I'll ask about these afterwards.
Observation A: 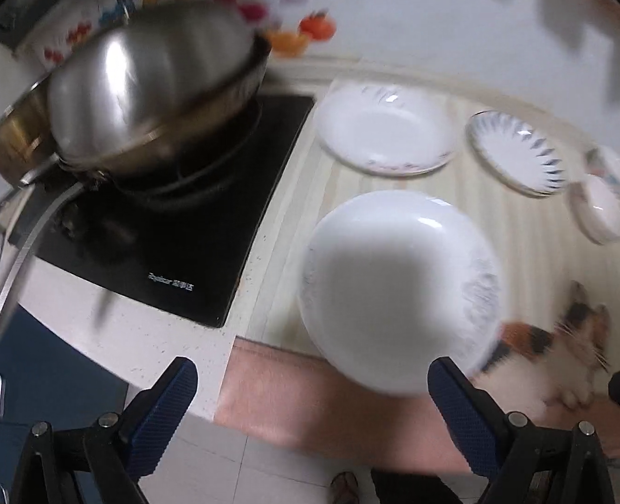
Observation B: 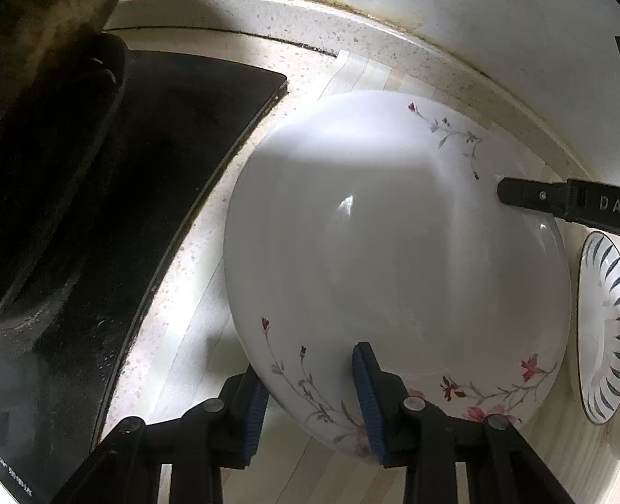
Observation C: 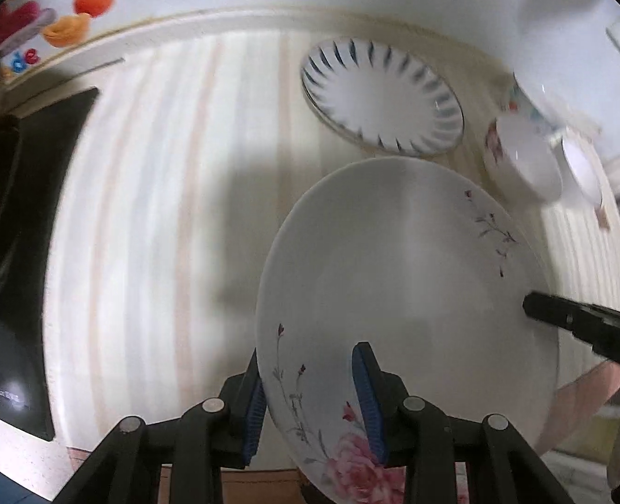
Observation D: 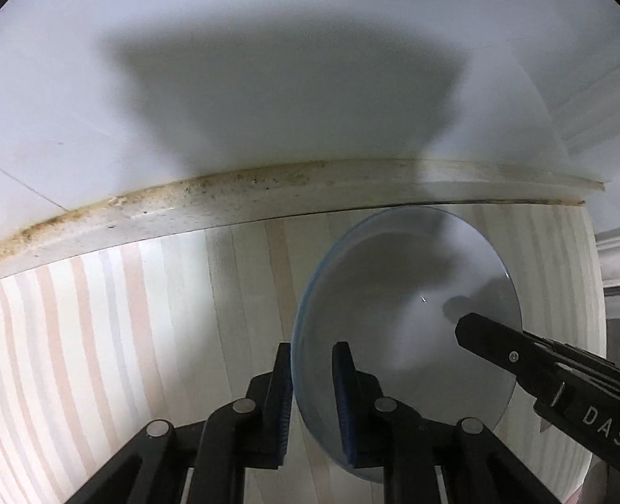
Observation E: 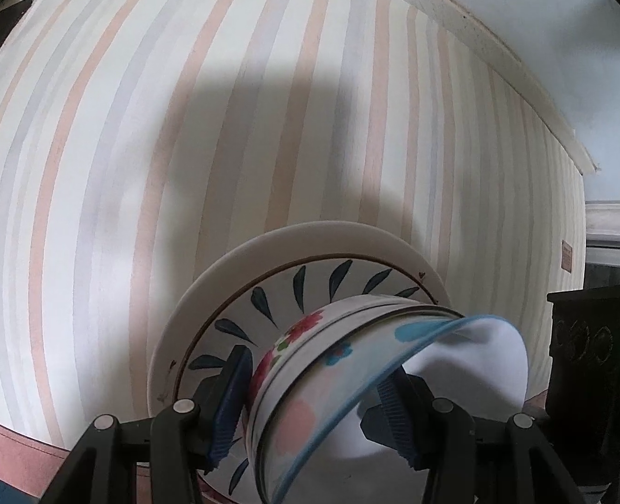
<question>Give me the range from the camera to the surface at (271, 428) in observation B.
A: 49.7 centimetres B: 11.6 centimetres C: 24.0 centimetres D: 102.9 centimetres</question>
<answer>B: 11.6 centimetres</answer>
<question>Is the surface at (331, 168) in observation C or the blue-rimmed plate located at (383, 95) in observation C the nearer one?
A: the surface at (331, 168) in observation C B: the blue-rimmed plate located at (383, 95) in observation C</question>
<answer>A: the surface at (331, 168) in observation C</answer>
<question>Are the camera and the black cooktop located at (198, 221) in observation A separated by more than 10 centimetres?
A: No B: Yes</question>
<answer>B: Yes</answer>
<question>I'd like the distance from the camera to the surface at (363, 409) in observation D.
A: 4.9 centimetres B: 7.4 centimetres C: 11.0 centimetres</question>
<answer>B: 7.4 centimetres</answer>
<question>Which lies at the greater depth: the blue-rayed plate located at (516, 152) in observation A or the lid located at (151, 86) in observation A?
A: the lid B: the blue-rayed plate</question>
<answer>B: the blue-rayed plate</answer>
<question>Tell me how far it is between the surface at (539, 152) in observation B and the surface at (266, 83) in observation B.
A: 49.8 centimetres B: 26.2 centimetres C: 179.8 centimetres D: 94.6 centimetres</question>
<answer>B: 26.2 centimetres</answer>
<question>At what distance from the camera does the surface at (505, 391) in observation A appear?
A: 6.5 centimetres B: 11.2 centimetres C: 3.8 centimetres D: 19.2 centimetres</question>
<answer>D: 19.2 centimetres</answer>
